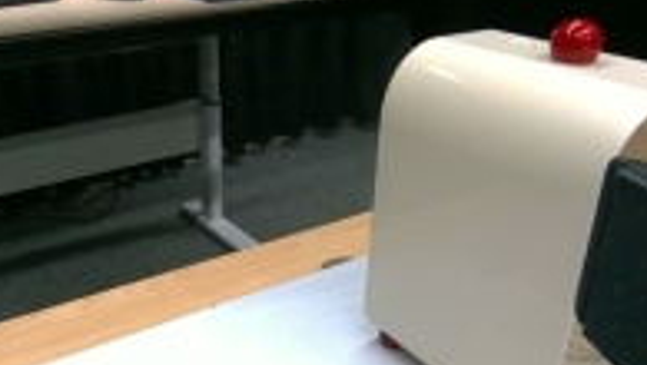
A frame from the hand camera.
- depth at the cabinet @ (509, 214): 0.40 metres
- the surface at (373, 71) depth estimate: 2.90 metres
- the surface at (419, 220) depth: 0.45 metres
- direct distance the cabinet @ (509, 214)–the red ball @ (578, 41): 0.10 metres
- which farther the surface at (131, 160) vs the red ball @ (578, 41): the surface at (131, 160)
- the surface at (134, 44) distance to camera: 1.25 metres
